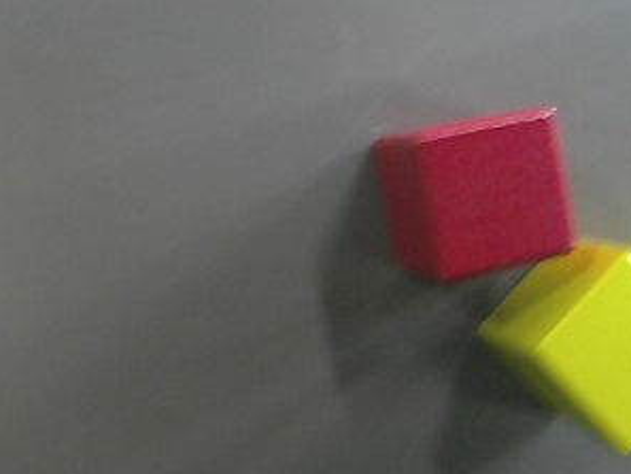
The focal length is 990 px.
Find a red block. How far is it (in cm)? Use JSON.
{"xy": [476, 188], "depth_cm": 32.4}
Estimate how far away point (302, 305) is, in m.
0.368
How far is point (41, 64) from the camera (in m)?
0.359
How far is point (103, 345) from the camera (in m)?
0.359
